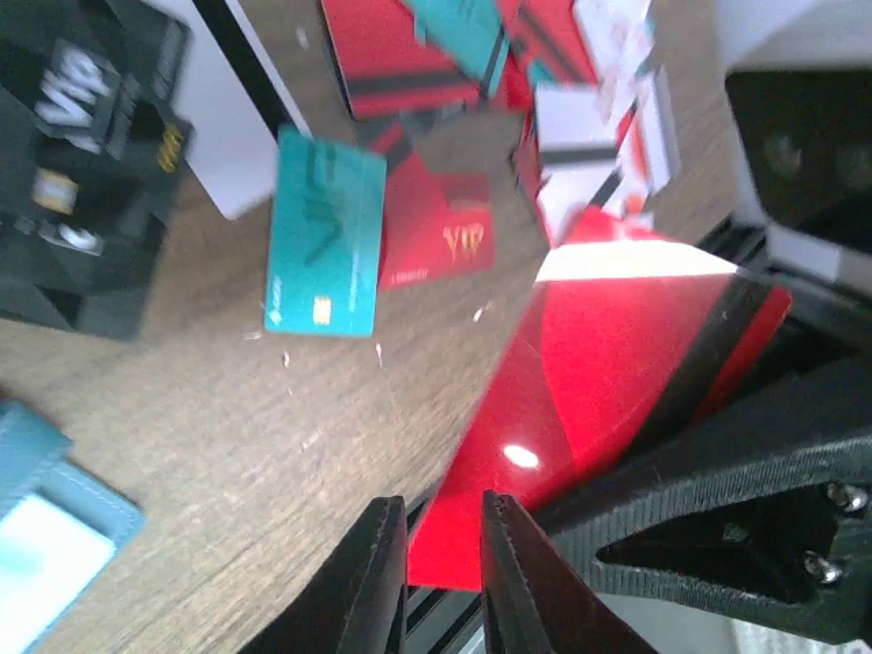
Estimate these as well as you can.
[request] If the card holder located at [52, 500] is the target, which direction of camera turn would correct the aim, left or right?
[reply] Left.
[request] Between the card holder located at [52, 500] and the image centre, which has the larger pixel x-coordinate, the centre or the object?
[reply] The centre.
[request] Sideways bump of the teal VIP card located at [324, 241] with the gripper: trailing edge is left or right, camera view?
[reply] Right.
